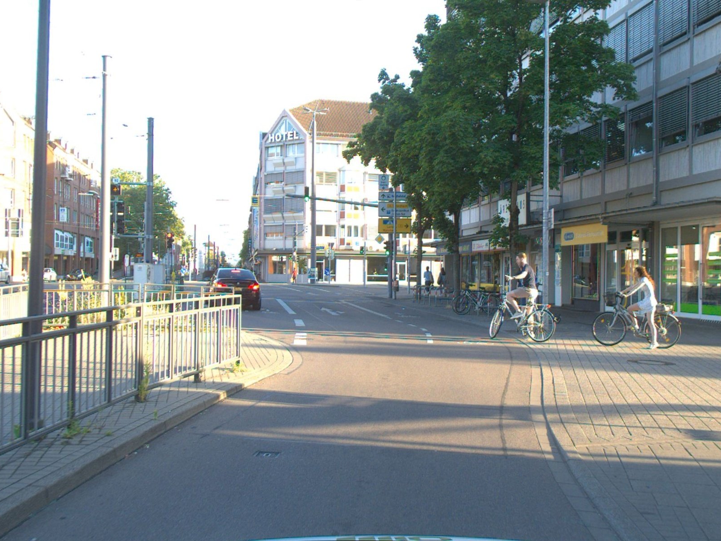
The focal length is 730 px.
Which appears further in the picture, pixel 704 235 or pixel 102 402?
pixel 704 235

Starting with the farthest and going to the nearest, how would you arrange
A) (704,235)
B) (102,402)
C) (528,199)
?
(528,199) > (704,235) > (102,402)

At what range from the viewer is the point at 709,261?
2076cm

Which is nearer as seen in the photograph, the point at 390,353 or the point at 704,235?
the point at 390,353

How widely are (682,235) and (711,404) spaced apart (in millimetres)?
16361

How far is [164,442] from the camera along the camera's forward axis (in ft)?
20.3

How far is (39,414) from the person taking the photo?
540 centimetres

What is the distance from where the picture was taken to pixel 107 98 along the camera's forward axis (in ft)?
60.1

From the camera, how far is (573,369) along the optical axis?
445 inches

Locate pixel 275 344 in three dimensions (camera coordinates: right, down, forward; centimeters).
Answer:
(-163, 135, 1390)

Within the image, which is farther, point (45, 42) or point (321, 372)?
point (321, 372)

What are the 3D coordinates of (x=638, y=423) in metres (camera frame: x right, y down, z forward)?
(2.83, 1.48, 7.45)

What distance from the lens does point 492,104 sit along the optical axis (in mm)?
24000

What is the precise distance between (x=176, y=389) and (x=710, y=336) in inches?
570

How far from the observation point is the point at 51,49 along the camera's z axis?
577 centimetres

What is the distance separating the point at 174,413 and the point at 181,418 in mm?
110

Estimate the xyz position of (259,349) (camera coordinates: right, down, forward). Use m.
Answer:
(-1.77, 1.31, 12.71)

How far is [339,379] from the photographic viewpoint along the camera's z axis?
9752mm

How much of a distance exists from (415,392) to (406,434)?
225cm

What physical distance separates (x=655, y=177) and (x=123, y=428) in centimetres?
2116

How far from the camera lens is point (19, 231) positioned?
78187 millimetres

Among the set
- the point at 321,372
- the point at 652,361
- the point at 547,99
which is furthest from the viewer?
the point at 547,99

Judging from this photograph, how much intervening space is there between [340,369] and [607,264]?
18392mm
